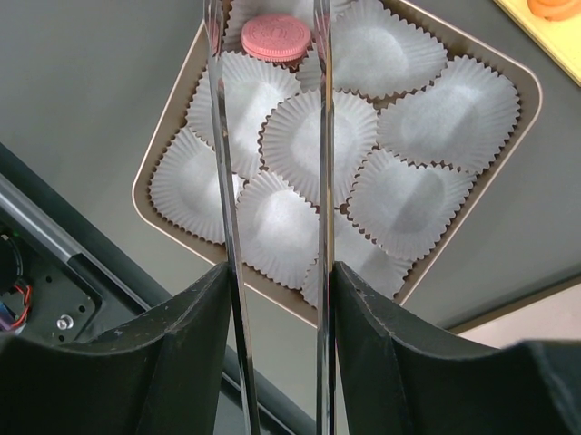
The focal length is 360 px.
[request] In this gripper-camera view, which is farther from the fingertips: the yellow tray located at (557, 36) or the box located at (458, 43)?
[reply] yellow tray
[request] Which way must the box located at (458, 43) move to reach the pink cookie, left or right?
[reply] left
